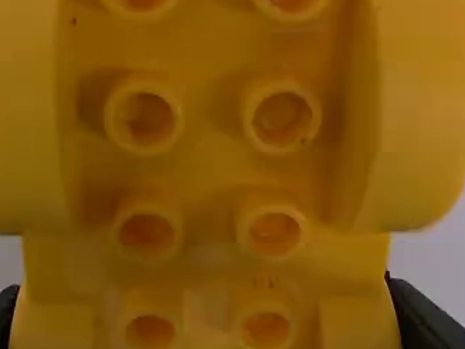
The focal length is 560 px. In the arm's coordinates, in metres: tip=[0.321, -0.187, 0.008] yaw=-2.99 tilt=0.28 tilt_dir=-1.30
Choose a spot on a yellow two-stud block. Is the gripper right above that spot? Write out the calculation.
Yellow two-stud block: pixel (209, 95)
Going straight down, the gripper lands at: (206, 312)
Error right in the image ≈ 0.002 m
Error up in the image ≈ 0.040 m
Image right, in the arm's axes = (cos(yaw), sin(yaw)) = (cos(-2.99), sin(-2.99)) = (-0.989, -0.151)
Image up, in the arm's axes = (-sin(yaw), cos(yaw)) = (0.151, -0.989)
Move = error right · image right + error up · image up = 0.002 · (-0.989, -0.151) + 0.040 · (0.151, -0.989) = (0.004, -0.040) m
Target = tip + move = (0.321, -0.187) + (0.004, -0.040) = (0.325, -0.227) m
Distance to move = √(0.004² + (-0.040)²) = 0.040 m
Lined up (within 0.02 m)? 0.040 ≥ 0.02, so no
